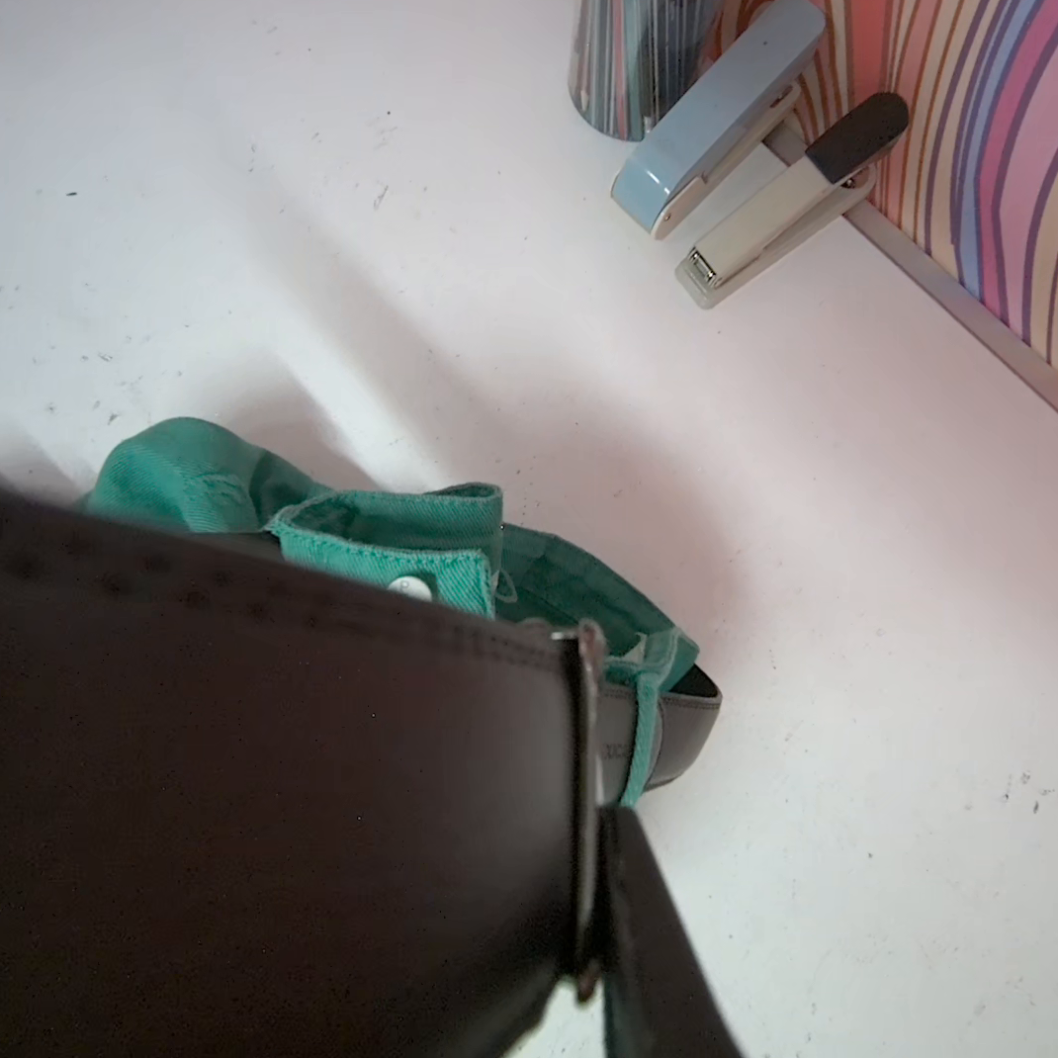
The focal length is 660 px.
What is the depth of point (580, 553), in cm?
36.4
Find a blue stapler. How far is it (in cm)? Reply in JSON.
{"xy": [743, 99], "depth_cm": 39.2}
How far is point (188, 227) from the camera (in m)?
0.410
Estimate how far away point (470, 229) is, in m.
0.421
